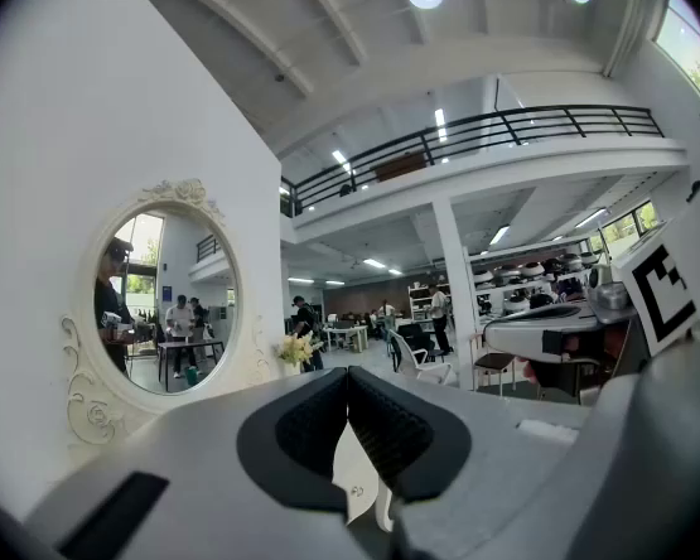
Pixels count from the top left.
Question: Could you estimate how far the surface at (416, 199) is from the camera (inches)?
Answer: Depth: 92.1 in.

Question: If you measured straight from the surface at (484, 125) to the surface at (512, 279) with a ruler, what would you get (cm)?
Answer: Approximately 262.9 cm.

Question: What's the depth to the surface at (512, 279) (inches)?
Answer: Roughly 75.9 in.

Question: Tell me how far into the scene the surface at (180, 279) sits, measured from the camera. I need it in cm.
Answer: I'd say 46.0 cm.

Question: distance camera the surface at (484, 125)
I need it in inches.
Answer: It's roughly 87.2 in from the lens.

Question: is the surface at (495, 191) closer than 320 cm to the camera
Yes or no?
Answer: Yes.

